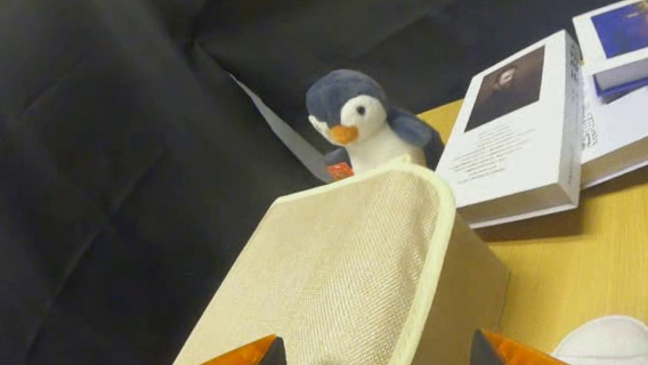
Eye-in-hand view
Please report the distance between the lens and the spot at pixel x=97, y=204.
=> About 0.856 metres.
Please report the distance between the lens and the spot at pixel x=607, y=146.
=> About 0.248 metres.
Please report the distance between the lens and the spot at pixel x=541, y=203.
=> About 0.263 metres.
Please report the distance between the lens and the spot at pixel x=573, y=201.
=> About 0.239 metres.
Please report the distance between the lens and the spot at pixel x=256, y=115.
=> About 1.133 metres.
